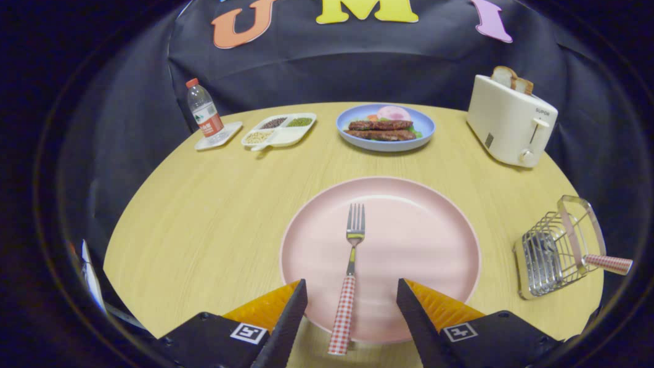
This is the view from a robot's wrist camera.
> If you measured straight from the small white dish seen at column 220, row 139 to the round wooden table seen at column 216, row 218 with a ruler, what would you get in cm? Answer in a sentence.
The distance of the small white dish seen at column 220, row 139 from the round wooden table seen at column 216, row 218 is about 29.7 cm.
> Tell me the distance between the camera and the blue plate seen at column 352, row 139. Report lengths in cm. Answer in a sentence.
Relative to the camera, the blue plate seen at column 352, row 139 sits at a depth of 32.9 cm.
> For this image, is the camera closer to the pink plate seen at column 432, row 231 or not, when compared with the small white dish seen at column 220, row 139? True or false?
True
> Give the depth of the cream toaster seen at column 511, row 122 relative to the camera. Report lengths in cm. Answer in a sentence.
The cream toaster seen at column 511, row 122 has a depth from the camera of 20.7 cm.
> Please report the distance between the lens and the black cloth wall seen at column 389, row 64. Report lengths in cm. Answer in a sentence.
The distance from the camera to the black cloth wall seen at column 389, row 64 comes out to 52.8 cm.
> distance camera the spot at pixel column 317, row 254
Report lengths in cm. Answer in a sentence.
The spot at pixel column 317, row 254 is at a depth of 18.7 cm.
